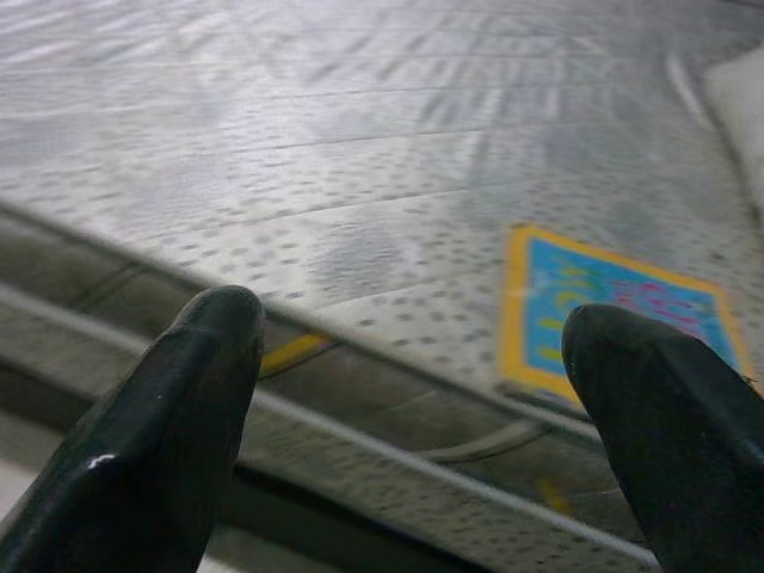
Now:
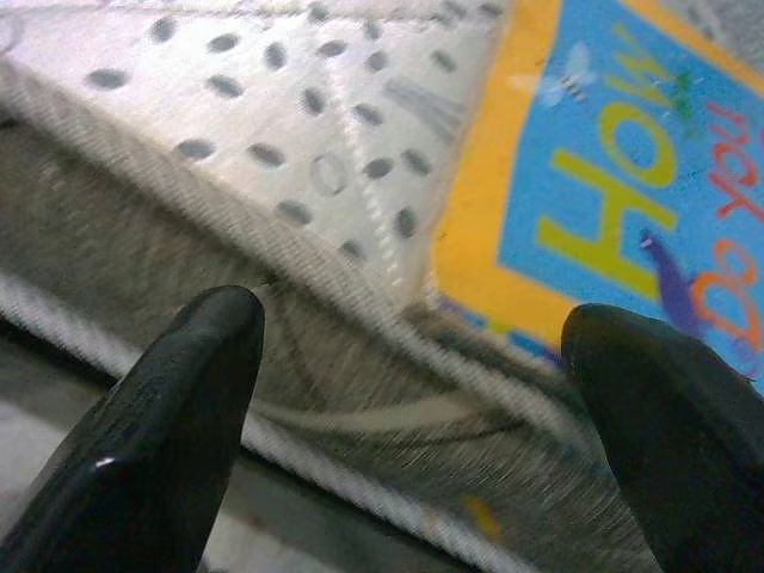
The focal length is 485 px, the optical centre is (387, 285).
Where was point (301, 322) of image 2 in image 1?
[455, 400]
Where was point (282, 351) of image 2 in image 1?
[449, 414]
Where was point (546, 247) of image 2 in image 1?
[543, 357]
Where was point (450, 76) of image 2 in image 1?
[489, 295]
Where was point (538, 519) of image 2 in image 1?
[575, 481]
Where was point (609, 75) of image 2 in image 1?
[556, 280]
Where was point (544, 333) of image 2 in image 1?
[550, 388]
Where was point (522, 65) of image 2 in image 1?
[516, 285]
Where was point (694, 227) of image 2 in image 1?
hidden
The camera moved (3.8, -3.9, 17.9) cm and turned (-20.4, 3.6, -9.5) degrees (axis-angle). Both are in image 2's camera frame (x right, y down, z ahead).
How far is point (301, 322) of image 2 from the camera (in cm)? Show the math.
Same point in image 1: (455, 400)
Lens distortion: small
Corrected for the turn = (455, 400) rotated by (20.4, -3.6, 9.5) degrees = (418, 232)
Parallax in x = 418 - 301 = 117 px
Pixels from centre = 418 - 387 = 31 px
Depth = (focal length * move right - pixels from centre * move ahead) / parallax = (485 * 3.8 - 31 * 17.9) / 117 = (1843 - 554.9) / 117 = 1288.1 / 117 = 11.0 cm
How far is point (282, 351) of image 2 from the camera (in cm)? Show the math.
Same point in image 1: (449, 414)
Lens distortion: small
Corrected for the turn = (449, 414) rotated by (20.4, -3.6, 9.5) degrees = (409, 244)
Parallax in x = 409 - 282 = 127 px
Pixels from centre = 409 - 387 = 22 px
Depth = (focal length * move right - pixels from centre * move ahead) / parallax = (485 * 3.8 - 22 * 17.9) / 127 = (1843 - 393.8) / 127 = 1449.2 / 127 = 11.4 cm
